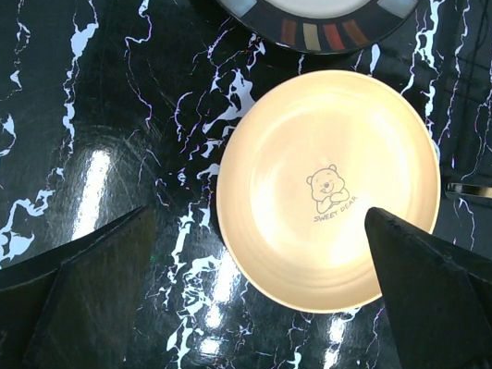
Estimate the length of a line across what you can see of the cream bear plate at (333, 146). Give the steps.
Physical size ≈ 19.4 cm
Edge pixels: (252, 282), (399, 95)
Size in pixels = √((399 - 252)² + (282 - 95)²) = 238 px
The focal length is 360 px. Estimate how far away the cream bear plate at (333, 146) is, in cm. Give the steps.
Distance from the camera = focal length · physical size / size in pixels = 360 · 19.4 / 238 = 29.3 cm
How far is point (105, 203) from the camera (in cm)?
27.4
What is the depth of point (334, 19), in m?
0.30
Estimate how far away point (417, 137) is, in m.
0.32
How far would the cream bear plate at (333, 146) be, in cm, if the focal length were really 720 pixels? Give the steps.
Distance from the camera = focal length · physical size / size in pixels = 720 · 19.4 / 238 = 58.7 cm
